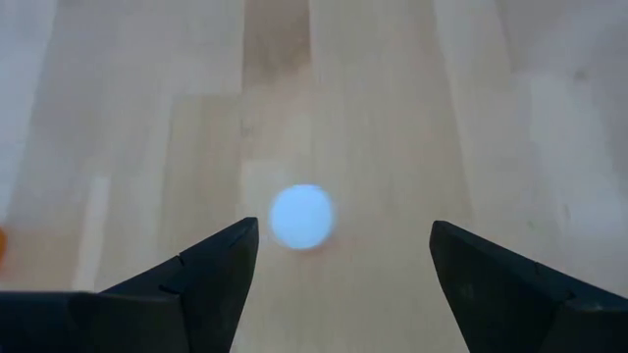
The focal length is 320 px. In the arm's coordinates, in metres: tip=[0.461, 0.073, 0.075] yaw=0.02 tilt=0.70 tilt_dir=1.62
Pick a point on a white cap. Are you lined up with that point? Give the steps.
White cap: at (301, 216)
Where the gripper would land, going straight down: (337, 259)
Error right in the picture ≈ -0.017 m
Error up in the picture ≈ 0.009 m
Picture right, in the arm's axes = (cos(yaw), sin(yaw)) = (cos(0.02), sin(0.02)) = (1.000, 0.020)
Picture up, in the arm's axes = (-sin(yaw), cos(yaw)) = (-0.020, 1.000)
Move = error right × picture right + error up × picture up = -0.017 × (1.000, 0.020) + 0.009 × (-0.020, 1.000) = (-0.017, 0.009) m
Goal = tip + move = (0.461, 0.073) + (-0.017, 0.009) = (0.444, 0.082) m
Distance to move = √((-0.017)² + 0.009²) = 0.019 m
Lined up (within 0.02 m)? 0.019 < 0.02, so yes
